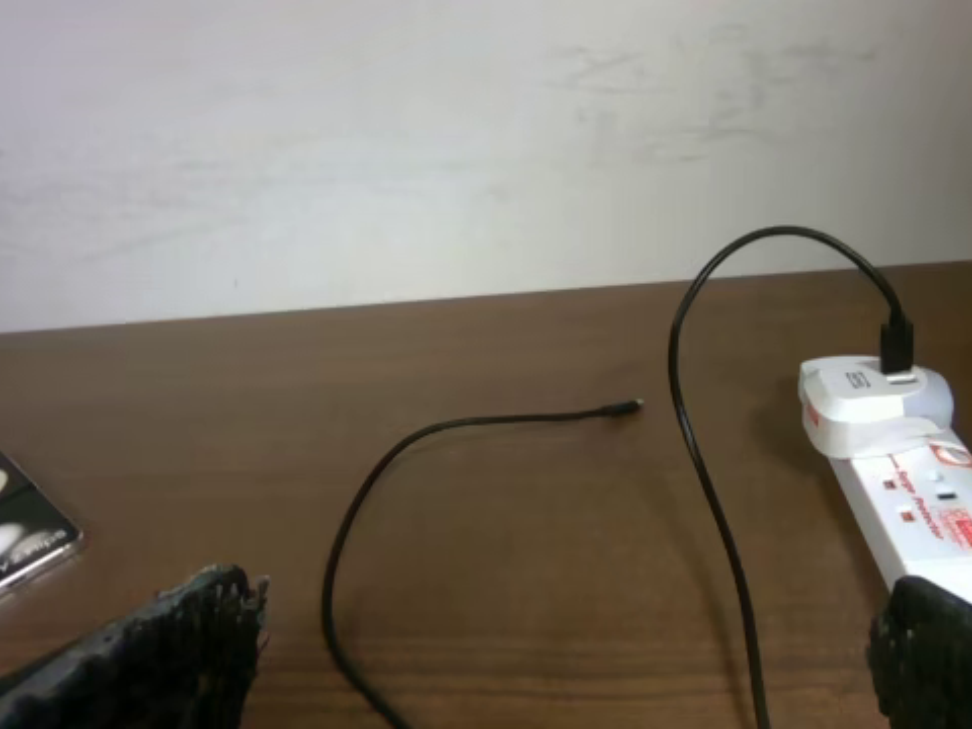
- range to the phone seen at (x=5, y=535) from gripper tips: 0.439 m
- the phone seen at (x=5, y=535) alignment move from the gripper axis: left by 0.331 m, down by 0.177 m
